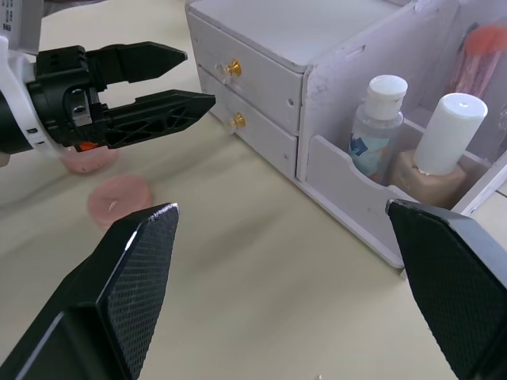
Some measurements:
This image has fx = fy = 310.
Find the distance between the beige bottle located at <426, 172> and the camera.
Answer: ~19.3 centimetres
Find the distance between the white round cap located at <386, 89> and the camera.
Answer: ~19.3 centimetres
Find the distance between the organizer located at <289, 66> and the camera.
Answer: ~20.6 centimetres
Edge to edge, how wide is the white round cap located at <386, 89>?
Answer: ~2.3 centimetres
